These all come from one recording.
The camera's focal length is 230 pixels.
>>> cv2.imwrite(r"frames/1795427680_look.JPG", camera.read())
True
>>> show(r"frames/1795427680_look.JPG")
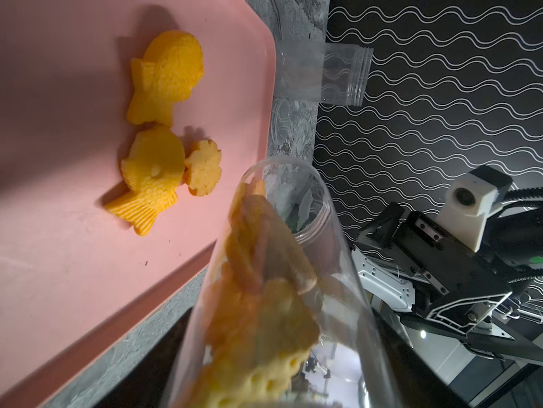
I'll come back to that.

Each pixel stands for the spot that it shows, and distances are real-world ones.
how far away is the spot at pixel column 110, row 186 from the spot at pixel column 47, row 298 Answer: 5.5cm
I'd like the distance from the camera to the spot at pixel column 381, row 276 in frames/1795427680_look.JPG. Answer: 42.1cm
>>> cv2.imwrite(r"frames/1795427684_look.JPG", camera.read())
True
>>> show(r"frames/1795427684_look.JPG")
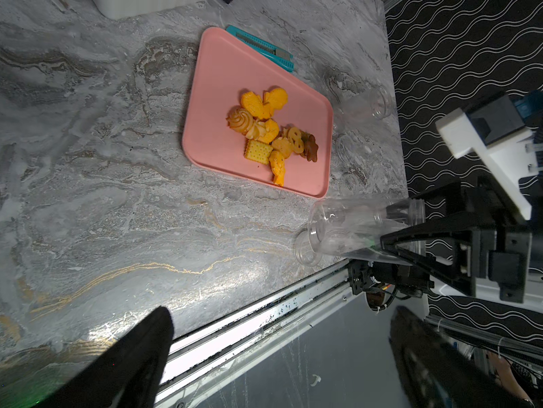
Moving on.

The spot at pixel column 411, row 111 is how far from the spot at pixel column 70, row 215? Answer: 88.8cm
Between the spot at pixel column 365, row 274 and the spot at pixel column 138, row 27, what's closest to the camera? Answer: The spot at pixel column 138, row 27
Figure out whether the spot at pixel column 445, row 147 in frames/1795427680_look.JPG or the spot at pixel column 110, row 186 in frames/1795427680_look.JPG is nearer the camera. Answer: The spot at pixel column 110, row 186 in frames/1795427680_look.JPG
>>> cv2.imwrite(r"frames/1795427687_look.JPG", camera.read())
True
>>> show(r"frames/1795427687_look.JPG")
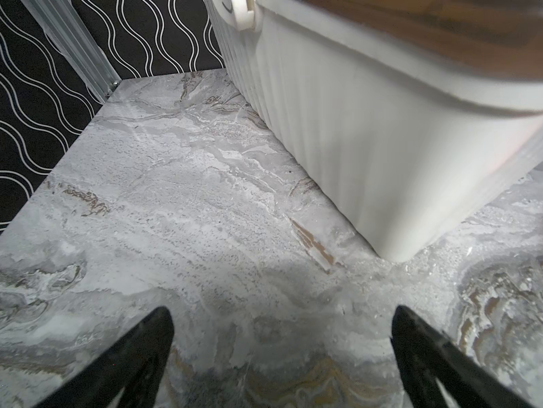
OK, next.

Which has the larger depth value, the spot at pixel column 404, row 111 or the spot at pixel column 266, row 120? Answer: The spot at pixel column 266, row 120
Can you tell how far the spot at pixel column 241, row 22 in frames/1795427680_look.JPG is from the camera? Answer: 19.8cm
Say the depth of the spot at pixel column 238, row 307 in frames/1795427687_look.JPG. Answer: 15.7cm
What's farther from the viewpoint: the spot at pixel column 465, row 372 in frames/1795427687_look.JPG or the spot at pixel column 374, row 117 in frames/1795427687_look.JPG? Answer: The spot at pixel column 374, row 117 in frames/1795427687_look.JPG
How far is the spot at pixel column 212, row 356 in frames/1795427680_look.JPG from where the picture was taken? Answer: 6.8cm
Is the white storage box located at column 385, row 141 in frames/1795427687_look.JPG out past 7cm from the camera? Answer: Yes
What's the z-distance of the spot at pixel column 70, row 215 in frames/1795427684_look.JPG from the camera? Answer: 26.5cm
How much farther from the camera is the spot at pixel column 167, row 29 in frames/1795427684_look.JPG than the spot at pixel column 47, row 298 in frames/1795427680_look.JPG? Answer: 21.1cm
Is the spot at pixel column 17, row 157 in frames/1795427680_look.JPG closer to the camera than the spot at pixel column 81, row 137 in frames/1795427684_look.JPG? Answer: Yes
